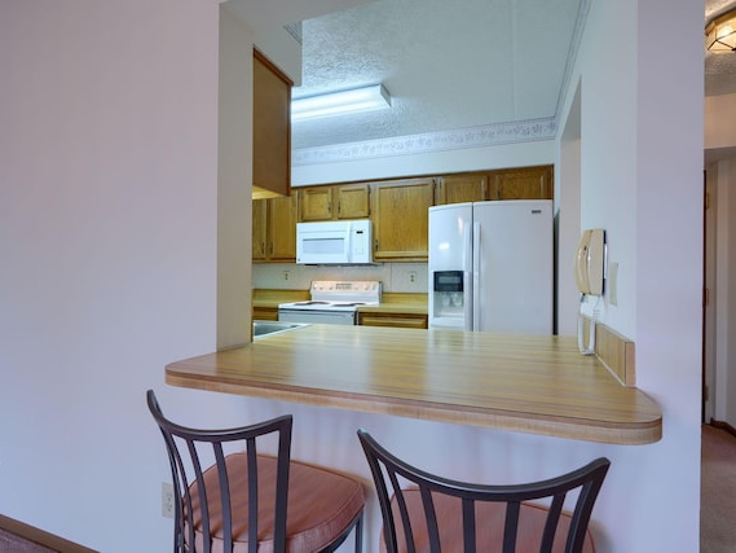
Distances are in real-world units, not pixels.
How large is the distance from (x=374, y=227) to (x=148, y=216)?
2483 mm

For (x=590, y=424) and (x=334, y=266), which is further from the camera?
(x=334, y=266)

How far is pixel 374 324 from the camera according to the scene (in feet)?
11.4

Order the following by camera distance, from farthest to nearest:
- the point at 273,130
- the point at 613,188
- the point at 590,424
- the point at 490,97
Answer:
the point at 490,97 > the point at 273,130 > the point at 613,188 > the point at 590,424

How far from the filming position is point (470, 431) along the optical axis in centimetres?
104

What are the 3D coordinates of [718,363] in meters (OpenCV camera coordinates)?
(2.87, 0.71, 3.02)

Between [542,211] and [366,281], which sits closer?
[542,211]

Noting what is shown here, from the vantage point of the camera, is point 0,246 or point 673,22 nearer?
point 673,22

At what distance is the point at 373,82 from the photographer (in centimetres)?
259

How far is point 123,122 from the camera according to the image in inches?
59.5

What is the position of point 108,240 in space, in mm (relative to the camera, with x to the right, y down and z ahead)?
(-1038, -145, 1548)

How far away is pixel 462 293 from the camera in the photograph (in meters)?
3.03

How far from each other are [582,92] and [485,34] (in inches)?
27.5

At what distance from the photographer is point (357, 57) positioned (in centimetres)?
227

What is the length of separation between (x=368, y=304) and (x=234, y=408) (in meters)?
2.55

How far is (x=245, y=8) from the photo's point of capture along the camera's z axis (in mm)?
1325

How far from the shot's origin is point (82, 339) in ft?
5.26

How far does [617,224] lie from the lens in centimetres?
100

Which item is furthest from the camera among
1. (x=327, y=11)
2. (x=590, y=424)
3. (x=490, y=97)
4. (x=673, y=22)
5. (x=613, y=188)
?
(x=490, y=97)

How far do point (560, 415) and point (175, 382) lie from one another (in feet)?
3.08

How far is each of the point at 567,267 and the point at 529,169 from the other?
1.02 metres

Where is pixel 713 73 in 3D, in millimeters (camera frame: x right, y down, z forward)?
(2243, -1317, 2390)

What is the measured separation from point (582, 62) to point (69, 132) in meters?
2.22
